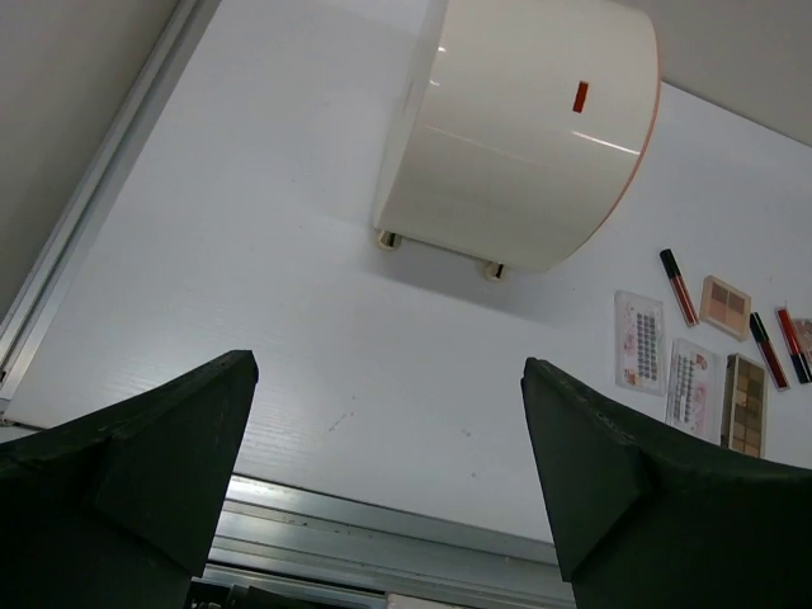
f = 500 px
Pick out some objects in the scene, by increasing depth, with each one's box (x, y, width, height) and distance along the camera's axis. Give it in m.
1. brown eyeshadow palette: [721, 354, 47, 103], 0.588 m
2. red lip gloss tube: [660, 249, 39, 77], 0.636 m
3. brown eyeshadow palette: [699, 275, 52, 66], 0.642 m
4. red lip gloss tube: [750, 313, 39, 78], 0.645 m
5. red lip gloss tube: [776, 308, 36, 76], 0.649 m

